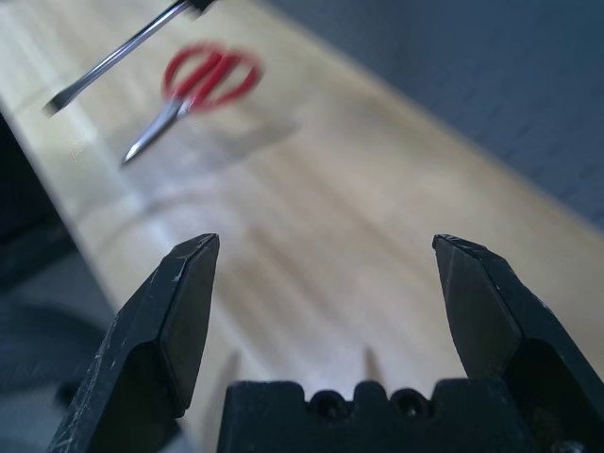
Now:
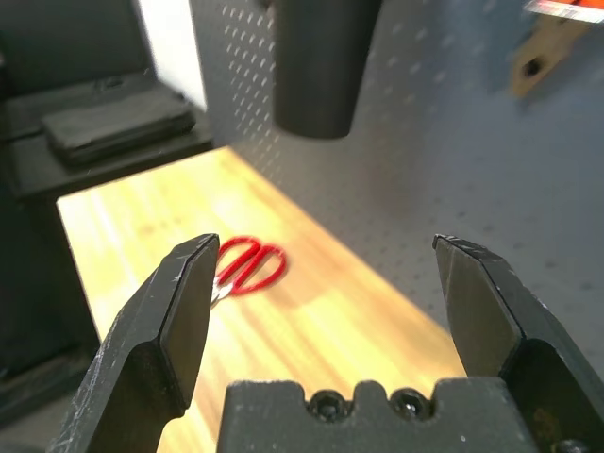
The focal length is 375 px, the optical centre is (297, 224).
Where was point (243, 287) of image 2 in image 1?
[206, 101]
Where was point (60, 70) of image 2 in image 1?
out of view
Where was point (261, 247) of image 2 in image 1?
[223, 57]
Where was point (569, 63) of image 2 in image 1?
out of view
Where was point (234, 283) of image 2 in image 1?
[193, 98]
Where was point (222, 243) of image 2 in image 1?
[175, 57]
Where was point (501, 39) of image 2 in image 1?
out of view
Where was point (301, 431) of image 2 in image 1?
on the gripper
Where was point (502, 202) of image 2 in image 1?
out of view
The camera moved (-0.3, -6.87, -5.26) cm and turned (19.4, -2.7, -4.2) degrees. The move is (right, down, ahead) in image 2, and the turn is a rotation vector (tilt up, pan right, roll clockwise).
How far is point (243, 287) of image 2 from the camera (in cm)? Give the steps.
In image 1: (206, 101)
Lens distortion: small
With the camera's turn undone = (206, 101) rotated by (-19.4, 2.7, 4.2) degrees = (233, 227)
Parallax in y = 227 - 287 = -60 px
Pixels from centre = 227 - 224 = 3 px
Depth = (focal length · move down - pixels from centre · move ahead) / parallax = (375 · (-6.87) - 3 · (-5.26)) / (-60) = (-2576.25 - (-15.78)) / (-60) = -2560.47 / (-60) = 42.7 cm
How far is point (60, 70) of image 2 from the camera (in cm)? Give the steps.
In image 1: out of view, so can't triangulate
Estimated depth ≈ 123.8 cm
